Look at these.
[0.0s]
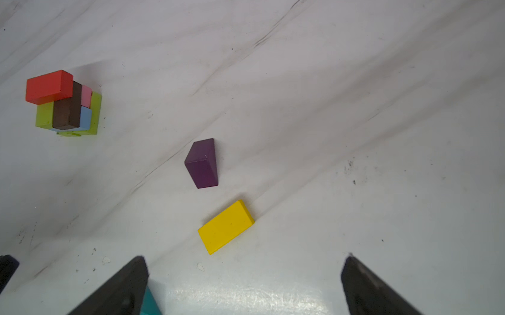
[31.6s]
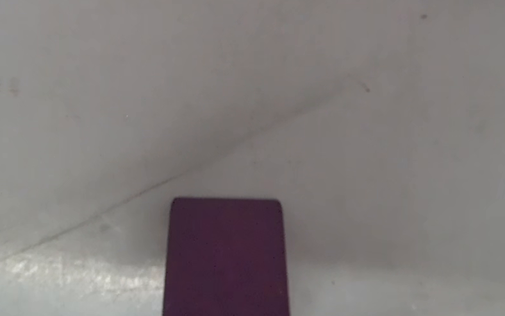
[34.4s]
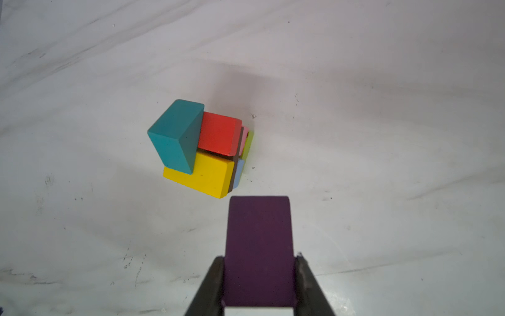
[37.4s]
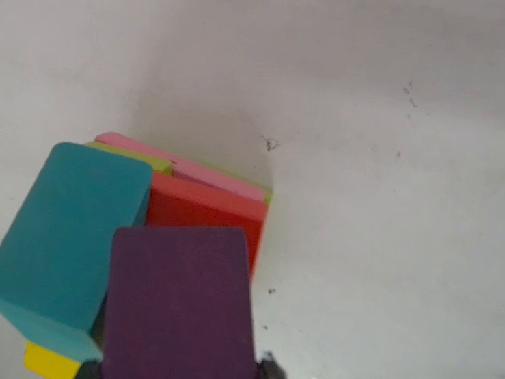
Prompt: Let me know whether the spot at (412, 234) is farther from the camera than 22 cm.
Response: Nope

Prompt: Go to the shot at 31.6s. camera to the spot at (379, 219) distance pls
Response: Approx. 12.1 cm

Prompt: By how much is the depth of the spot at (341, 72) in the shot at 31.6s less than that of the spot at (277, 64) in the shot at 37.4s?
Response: 5.9 cm

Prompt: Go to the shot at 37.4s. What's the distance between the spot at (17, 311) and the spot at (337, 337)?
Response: Approx. 12.0 cm

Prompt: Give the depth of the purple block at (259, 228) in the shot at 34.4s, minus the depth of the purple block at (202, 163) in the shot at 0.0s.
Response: -13.5 cm

